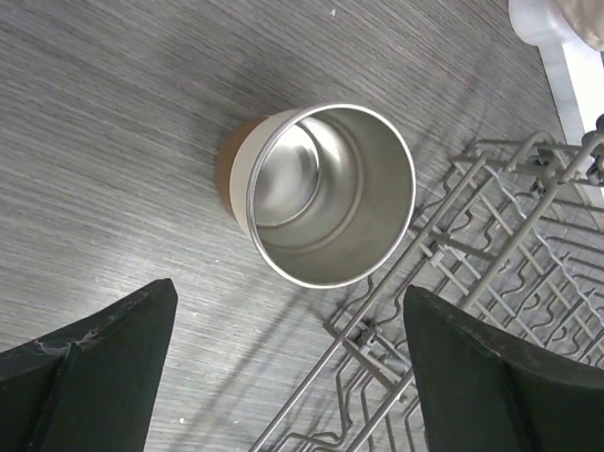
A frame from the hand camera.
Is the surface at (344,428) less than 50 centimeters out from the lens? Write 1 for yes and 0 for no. 1
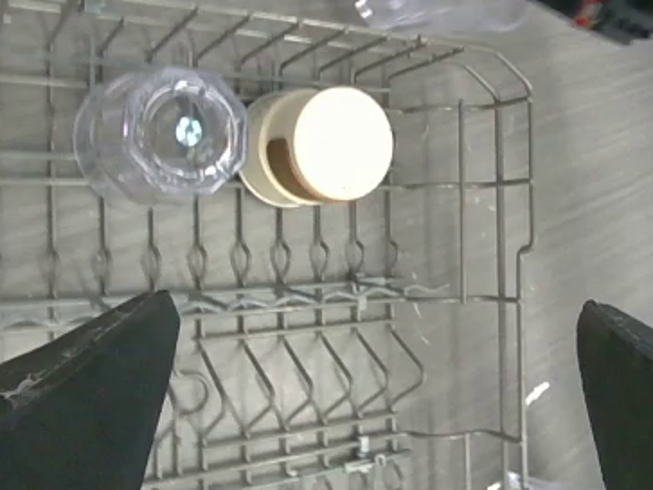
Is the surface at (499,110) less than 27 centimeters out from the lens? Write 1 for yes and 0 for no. 0
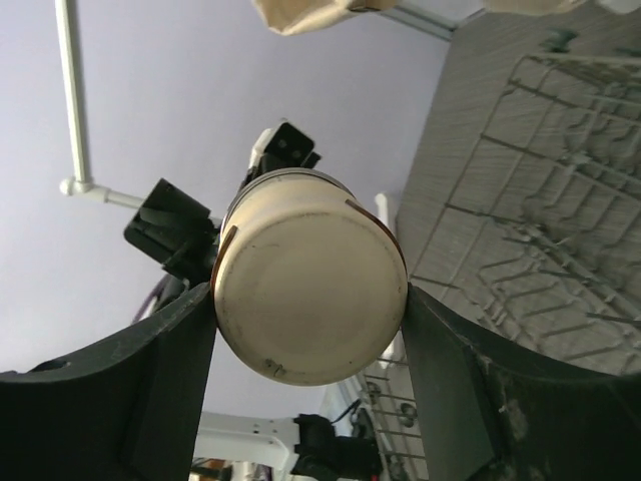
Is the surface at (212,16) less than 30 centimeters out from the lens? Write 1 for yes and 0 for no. 0
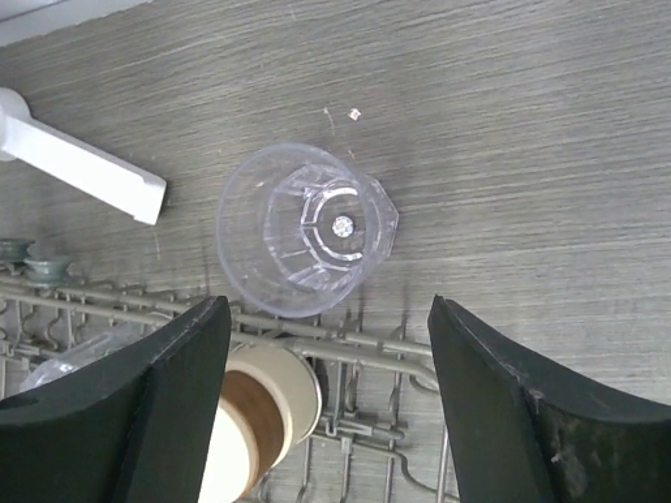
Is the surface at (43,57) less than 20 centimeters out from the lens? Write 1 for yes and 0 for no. 0
